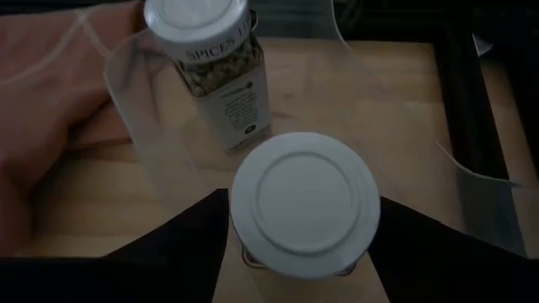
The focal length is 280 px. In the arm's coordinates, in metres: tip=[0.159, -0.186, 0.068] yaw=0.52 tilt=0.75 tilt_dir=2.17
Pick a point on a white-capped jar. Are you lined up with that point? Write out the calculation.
White-capped jar: at (303, 199)
Where the gripper would land if lowered straight down: (298, 199)
Offset right in the picture ~ 0.001 m
Offset up in the picture ~ -0.006 m
Picture right, in the arm's axes = (cos(yaw), sin(yaw)) = (cos(0.52), sin(0.52)) = (0.868, 0.497)
Picture up, in the arm's axes = (-sin(yaw), cos(yaw)) = (-0.497, 0.868)
Move = offset right * picture right + offset up * picture up = 0.001 * (0.868, 0.497) + (-0.006) * (-0.497, 0.868) = (0.004, -0.005) m
Goal = tip + move = (0.159, -0.186) + (0.004, -0.005) = (0.163, -0.191) m
Length of the move = sqrt(0.004**2 + (-0.005)**2) = 0.006 m
Lined up (within 0.02 m)? 0.006 < 0.02, so yes
